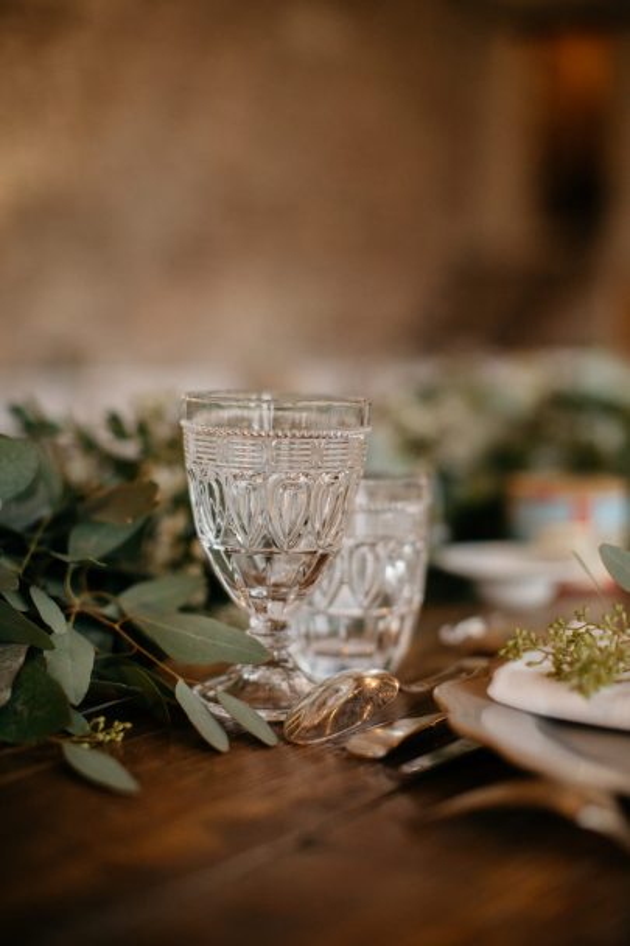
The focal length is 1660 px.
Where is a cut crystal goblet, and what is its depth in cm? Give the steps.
Pixel: (269, 514)
Edge pixels: (263, 713), (276, 395)
Apparent size = √((276 - 263)² + (713 - 395)²) = 318 px
Physical size ≈ 14.8 cm
Depth = focal length · physical size / apparent size = 1660 · 14.8 / 318 = 77.3 cm
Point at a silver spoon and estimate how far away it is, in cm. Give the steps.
Pixel: (358, 700)
Edge pixels: (283, 728), (484, 658)
Apparent size = √((484 - 283)² + (728 - 658)²) = 213 px
Physical size ≈ 9.7 cm
Depth = focal length · physical size / apparent size = 1660 · 9.7 / 213 = 75.6 cm
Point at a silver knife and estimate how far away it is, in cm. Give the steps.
Pixel: (439, 756)
Edge pixels: (400, 772), (476, 742)
Apparent size = √((476 - 400)² + (772 - 742)²) = 82 px
Physical size ≈ 3.5 cm
Depth = focal length · physical size / apparent size = 1660 · 3.5 / 82 = 70.9 cm
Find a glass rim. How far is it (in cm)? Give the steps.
Pixel: (271, 399)
Edge pixels: (182, 395), (369, 402)
Apparent size = √((369 - 182)² + (402 - 395)²) = 187 px
Physical size ≈ 9.0 cm
Depth = focal length · physical size / apparent size = 1660 · 9.0 / 187 = 79.9 cm
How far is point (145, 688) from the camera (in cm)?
76.3
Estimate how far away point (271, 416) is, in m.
0.818
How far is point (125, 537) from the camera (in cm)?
83.5
